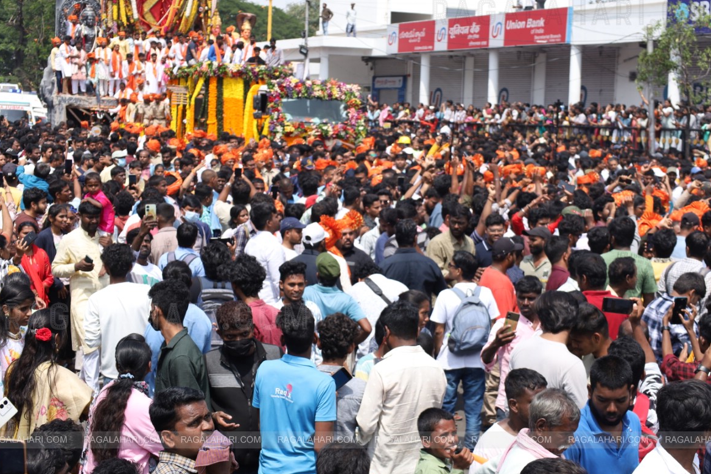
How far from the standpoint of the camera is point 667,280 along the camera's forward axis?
21.9 feet

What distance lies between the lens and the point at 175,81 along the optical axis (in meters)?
22.4

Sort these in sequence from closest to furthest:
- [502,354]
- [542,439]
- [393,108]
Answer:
1. [542,439]
2. [502,354]
3. [393,108]

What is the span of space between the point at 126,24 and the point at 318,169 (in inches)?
650

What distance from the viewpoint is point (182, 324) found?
5112 mm

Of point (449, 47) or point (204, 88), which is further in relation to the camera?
point (449, 47)

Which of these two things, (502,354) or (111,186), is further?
(111,186)

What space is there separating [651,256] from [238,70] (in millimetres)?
14162

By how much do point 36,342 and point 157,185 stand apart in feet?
15.6

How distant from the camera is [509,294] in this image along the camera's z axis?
21.6 feet

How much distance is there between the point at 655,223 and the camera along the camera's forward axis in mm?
8853

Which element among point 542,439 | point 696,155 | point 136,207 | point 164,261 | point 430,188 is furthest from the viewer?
point 696,155

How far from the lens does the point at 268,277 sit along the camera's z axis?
7000mm

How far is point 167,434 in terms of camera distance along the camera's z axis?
3.64 meters

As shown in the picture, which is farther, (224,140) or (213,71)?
(213,71)

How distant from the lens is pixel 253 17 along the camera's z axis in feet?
76.8

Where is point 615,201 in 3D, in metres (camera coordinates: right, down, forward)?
(2.73, -0.38, 9.56)

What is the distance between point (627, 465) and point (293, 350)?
165cm

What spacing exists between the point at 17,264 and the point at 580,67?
27046 millimetres

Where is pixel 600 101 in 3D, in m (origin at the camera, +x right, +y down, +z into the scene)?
(8.59, -4.74, 31.94)

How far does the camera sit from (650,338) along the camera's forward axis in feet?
18.9

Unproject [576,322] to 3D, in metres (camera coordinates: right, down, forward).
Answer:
(1.18, 0.46, 4.87)

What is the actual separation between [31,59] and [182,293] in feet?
164
